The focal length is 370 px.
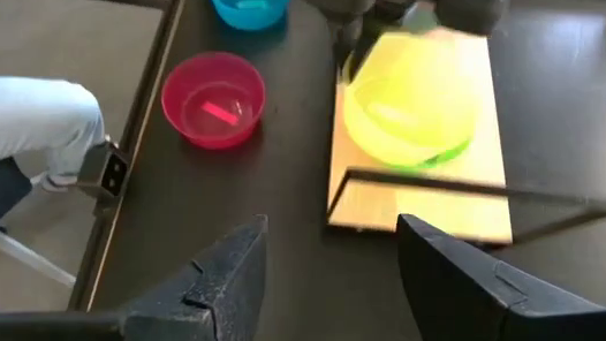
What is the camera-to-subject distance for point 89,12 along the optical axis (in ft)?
4.982

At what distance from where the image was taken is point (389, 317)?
0.391 metres

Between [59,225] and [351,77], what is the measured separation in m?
1.238

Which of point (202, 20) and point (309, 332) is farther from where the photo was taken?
point (202, 20)

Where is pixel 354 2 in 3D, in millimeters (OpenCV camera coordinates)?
(34, -112, 249)

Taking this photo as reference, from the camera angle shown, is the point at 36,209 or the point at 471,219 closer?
the point at 471,219

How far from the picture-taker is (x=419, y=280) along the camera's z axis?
88mm

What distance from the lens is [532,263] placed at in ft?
1.382

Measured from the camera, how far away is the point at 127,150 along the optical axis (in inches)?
17.67

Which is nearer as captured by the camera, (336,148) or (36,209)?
(336,148)

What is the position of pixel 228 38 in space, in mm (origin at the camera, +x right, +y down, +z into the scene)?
(-104, -186, 528)

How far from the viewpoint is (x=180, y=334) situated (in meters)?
0.048

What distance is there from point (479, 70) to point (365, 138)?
19.1 centimetres

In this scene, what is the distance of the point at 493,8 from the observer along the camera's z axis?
0.222 m

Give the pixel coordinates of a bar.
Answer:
(480, 190)

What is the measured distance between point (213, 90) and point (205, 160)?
0.320 feet

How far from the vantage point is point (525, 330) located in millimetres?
54

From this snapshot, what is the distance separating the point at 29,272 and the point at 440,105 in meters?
1.280
